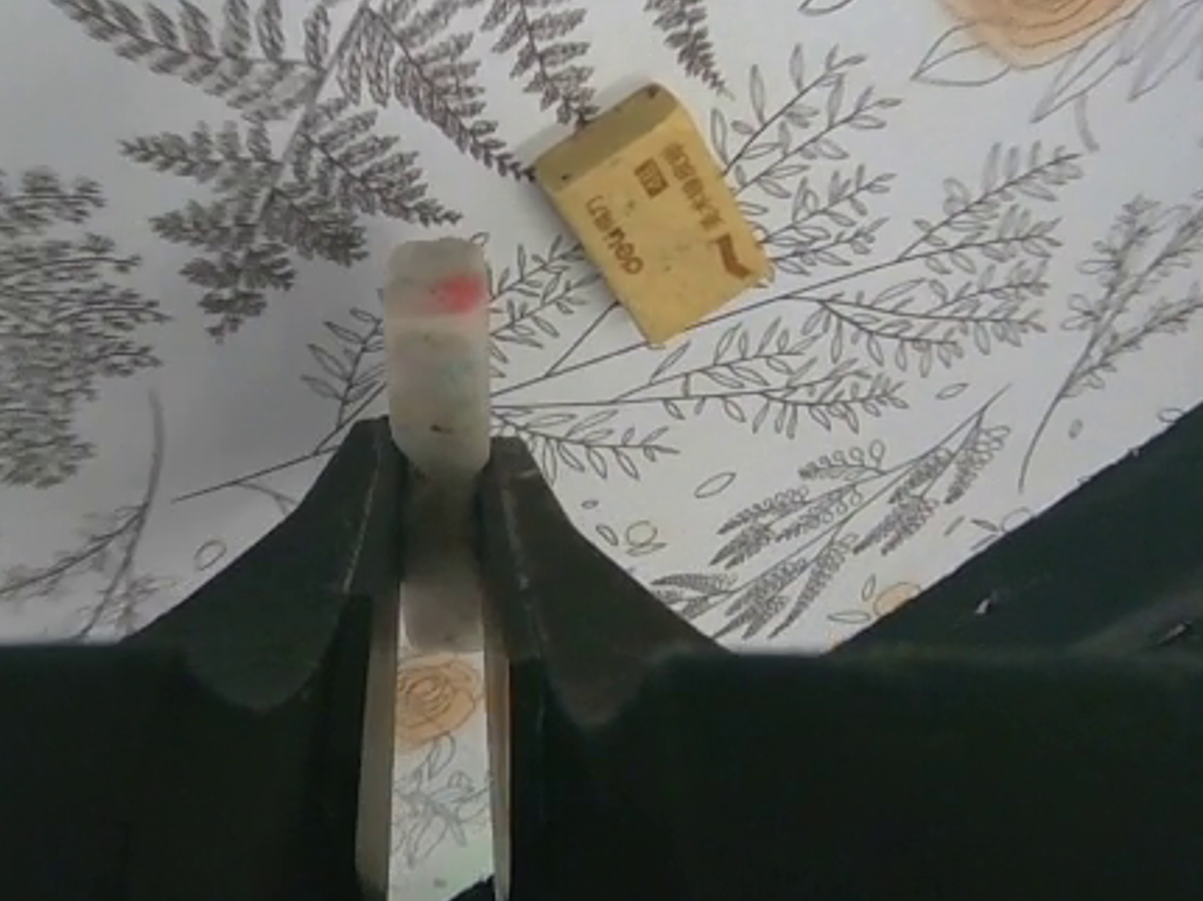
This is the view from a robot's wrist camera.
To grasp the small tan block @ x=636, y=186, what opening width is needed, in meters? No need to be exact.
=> 0.02 meters
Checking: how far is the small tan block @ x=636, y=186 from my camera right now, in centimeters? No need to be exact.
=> 15 centimeters
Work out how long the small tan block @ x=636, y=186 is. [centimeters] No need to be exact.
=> 3 centimeters
